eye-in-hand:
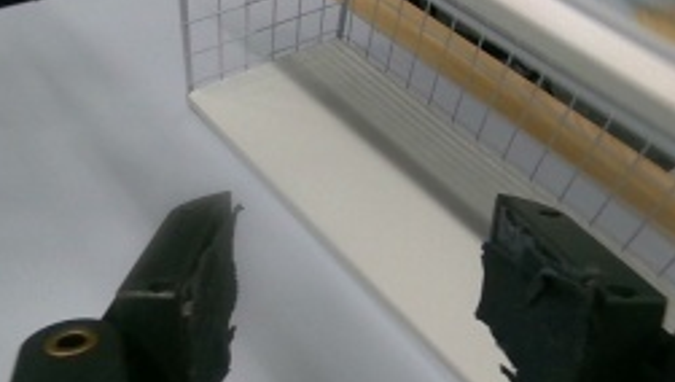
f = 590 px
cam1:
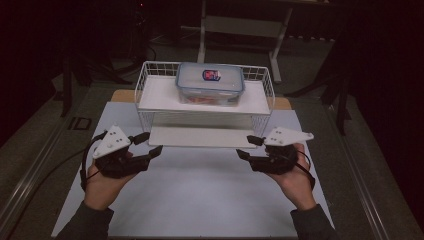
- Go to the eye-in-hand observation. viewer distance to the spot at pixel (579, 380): 75mm
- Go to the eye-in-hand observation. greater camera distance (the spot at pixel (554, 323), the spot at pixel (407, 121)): the spot at pixel (407, 121)
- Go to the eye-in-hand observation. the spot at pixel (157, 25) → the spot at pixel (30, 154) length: 186mm
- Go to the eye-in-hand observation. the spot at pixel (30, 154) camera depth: 396mm
